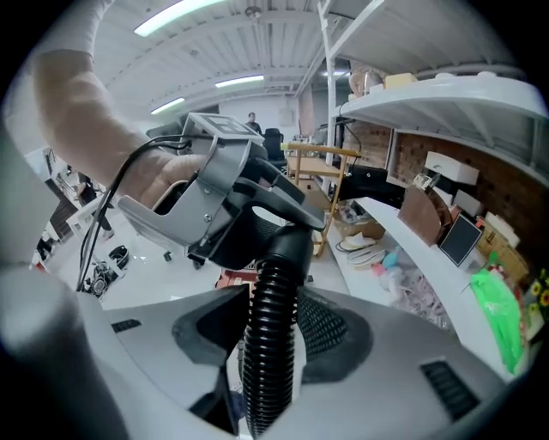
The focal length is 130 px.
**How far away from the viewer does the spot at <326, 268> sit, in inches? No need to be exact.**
Depth: 35 inches.

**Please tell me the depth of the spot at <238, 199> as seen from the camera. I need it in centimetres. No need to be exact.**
Depth: 12 centimetres.

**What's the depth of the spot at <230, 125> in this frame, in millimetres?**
It's roughly 117 millimetres from the lens.

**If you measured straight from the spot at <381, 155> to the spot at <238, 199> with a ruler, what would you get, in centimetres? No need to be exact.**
Estimated: 151 centimetres.

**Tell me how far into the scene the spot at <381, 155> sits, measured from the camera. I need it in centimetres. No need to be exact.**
Maybe 95 centimetres.

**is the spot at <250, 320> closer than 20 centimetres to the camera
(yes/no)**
yes

